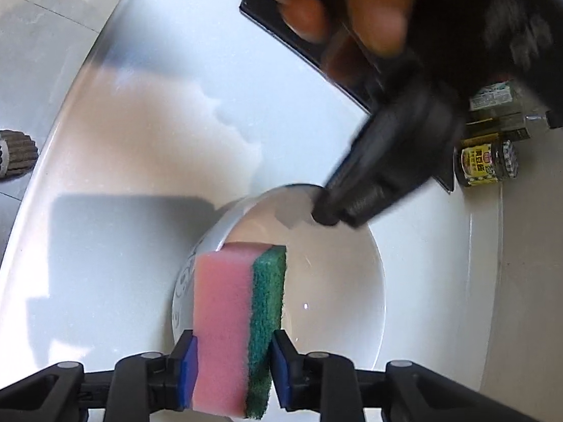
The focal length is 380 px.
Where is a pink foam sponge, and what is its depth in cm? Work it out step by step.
Location: (237, 280)
Endpoints: (193, 324), (273, 332)
Size in the image = sqrt((273 - 193)^2 + (332 - 324)^2) = 80 px
Actual size ≈ 2.7 cm
Depth = focal length * actual size / size in the image = 380 * 2.7 / 80 = 12.8 cm
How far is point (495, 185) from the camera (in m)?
0.525
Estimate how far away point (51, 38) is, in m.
0.954
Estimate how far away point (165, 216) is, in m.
0.260
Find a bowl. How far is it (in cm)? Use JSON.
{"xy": [333, 310], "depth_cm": 27.3}
